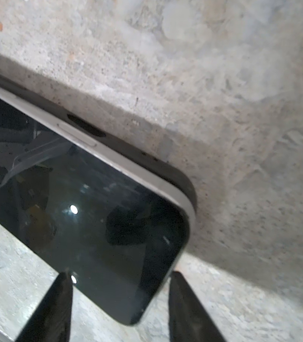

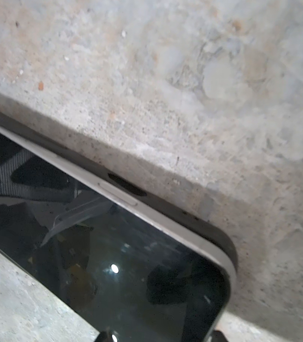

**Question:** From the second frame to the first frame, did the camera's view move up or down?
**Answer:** down

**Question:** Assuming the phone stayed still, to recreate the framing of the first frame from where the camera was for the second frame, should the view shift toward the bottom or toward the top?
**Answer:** toward the bottom

